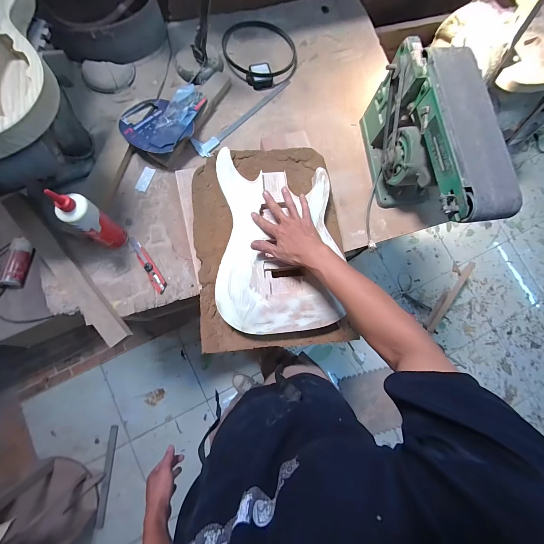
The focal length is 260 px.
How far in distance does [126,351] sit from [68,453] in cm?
48.2

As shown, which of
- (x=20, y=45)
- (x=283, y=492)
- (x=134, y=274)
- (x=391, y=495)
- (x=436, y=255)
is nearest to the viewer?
(x=391, y=495)

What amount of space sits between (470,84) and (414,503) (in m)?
0.74

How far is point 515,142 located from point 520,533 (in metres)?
2.18

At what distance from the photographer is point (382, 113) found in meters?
0.72

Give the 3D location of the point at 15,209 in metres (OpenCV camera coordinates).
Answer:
(-0.663, -0.161, 0.675)

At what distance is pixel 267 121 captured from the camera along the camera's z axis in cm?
81.5

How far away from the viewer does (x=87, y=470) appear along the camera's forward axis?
3.847ft

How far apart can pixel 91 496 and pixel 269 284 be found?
4.487 ft

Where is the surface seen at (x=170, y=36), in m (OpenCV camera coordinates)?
(-0.325, -0.755, 0.837)

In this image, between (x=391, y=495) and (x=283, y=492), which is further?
(x=283, y=492)

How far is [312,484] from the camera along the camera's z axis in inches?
9.12

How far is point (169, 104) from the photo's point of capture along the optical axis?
0.78 meters

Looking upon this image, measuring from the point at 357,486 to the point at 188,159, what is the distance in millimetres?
821

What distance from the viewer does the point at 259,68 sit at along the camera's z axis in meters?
0.81

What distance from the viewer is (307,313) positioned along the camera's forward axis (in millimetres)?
567

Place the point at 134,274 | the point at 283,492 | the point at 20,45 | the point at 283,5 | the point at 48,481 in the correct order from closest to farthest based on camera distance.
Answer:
the point at 283,492 → the point at 20,45 → the point at 134,274 → the point at 283,5 → the point at 48,481

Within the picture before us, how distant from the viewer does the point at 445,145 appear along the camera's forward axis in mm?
542

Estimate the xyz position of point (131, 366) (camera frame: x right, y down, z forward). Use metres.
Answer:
(-0.696, 0.472, 1.296)

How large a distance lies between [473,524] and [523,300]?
1.93 meters

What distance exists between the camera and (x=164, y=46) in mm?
822

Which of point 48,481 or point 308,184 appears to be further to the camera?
point 48,481

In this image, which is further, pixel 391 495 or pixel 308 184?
pixel 308 184
